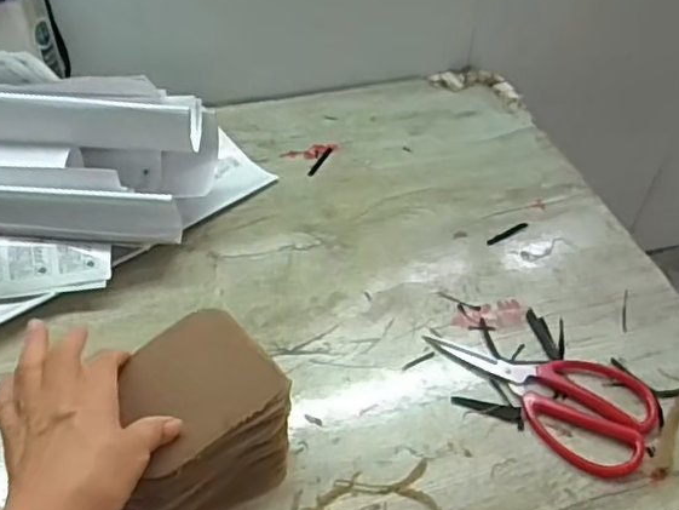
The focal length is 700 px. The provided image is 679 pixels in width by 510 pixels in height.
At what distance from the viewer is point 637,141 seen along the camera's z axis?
1225mm

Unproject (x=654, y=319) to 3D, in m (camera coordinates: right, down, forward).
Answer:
(0.289, 0.059, 0.634)

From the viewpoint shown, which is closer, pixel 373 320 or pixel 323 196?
pixel 373 320

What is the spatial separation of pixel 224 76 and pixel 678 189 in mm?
861

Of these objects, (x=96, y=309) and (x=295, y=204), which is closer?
(x=96, y=309)

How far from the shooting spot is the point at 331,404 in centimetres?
56.0

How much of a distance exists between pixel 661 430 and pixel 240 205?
1.473 ft

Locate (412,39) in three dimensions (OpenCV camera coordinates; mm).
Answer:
(94, -276, 910)

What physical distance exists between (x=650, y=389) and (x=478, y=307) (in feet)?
0.529

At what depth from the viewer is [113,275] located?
2.128 ft

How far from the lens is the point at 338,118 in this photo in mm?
855

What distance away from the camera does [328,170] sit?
782 millimetres

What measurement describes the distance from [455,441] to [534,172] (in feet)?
1.217

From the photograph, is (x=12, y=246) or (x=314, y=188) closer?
(x=12, y=246)

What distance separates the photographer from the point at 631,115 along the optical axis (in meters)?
1.210

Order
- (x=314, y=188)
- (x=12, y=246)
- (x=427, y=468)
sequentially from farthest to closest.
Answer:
(x=314, y=188) → (x=12, y=246) → (x=427, y=468)

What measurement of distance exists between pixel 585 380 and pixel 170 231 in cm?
39.4

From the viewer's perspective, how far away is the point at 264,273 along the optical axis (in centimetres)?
66.6

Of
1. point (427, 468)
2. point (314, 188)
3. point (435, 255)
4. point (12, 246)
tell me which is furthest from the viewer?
point (314, 188)

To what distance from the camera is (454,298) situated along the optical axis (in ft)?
2.132

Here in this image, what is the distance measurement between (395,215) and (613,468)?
32.6 centimetres

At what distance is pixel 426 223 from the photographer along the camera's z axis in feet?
2.361

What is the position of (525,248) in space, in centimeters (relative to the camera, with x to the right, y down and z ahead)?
(18.8, -0.6, 70.3)
